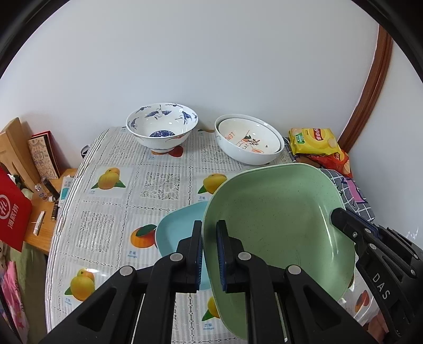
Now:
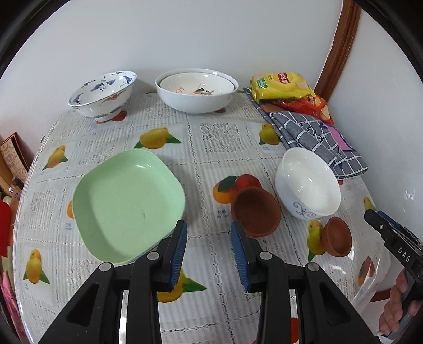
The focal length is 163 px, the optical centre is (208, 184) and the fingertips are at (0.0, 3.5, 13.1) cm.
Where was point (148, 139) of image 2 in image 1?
[211, 185]
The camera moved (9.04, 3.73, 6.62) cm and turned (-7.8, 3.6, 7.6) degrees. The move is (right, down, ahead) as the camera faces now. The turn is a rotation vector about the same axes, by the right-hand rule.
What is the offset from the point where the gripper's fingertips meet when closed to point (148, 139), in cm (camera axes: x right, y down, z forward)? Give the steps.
In image 1: (211, 185)
Lens distortion: too large to triangulate
Depth by eye ≈ 27.7 cm
Right of the camera ≈ -11.0 cm
Down from the camera ≈ -8.2 cm
From the fingertips = (right, down, depth) - fingertips = (-11.0, -8.2, 27.7) - (0.0, 3.5, 13.1) = (-11.0, -11.7, 14.6) cm
Would closing now pinch that exact spot? no
